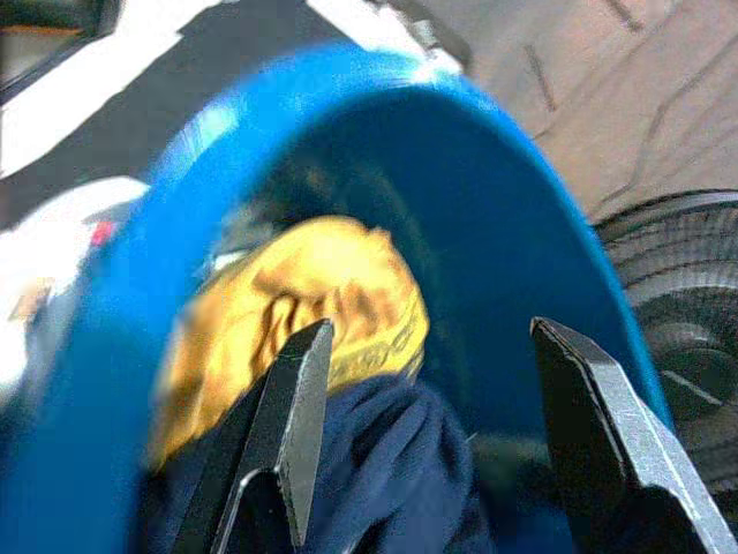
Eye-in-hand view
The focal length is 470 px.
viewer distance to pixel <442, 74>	18.7 centimetres
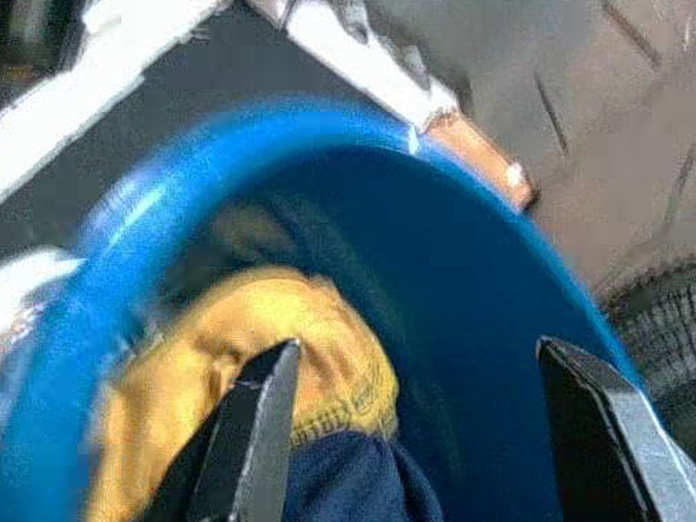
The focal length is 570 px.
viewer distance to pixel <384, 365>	30.0 centimetres
